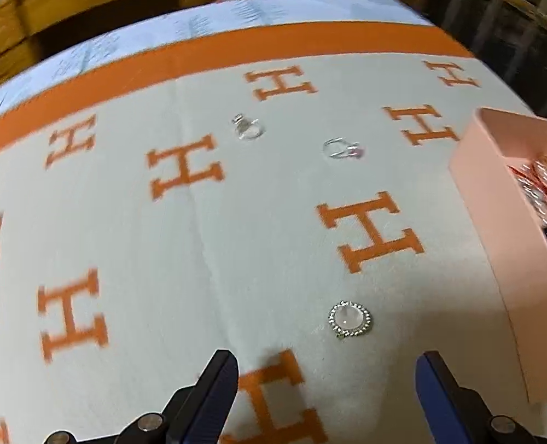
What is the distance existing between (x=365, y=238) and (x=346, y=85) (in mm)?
149

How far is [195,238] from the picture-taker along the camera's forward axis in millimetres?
183

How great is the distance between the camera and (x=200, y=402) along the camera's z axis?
0.082m

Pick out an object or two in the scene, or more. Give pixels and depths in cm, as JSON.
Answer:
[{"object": "round rhinestone-rimmed pendant", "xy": [350, 319], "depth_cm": 15.6}]

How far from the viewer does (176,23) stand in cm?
35.2

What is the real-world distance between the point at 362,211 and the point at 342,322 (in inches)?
2.69

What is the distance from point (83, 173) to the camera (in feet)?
0.708

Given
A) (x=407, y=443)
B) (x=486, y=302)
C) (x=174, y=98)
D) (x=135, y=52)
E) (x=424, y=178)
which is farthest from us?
(x=135, y=52)

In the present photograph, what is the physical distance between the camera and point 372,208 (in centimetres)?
19.2

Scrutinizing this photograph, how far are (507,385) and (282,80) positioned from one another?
26.9 cm

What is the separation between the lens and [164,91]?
26.2 cm

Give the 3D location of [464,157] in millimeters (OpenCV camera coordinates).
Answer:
(118, -45, 186)

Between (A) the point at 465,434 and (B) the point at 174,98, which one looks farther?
(B) the point at 174,98

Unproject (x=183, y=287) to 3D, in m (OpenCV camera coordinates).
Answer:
(-0.047, 0.033, 0.167)

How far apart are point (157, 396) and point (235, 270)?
0.245 ft

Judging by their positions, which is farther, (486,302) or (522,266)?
(486,302)

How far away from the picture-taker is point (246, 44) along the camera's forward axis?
30.4cm

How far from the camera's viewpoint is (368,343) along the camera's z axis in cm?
14.9
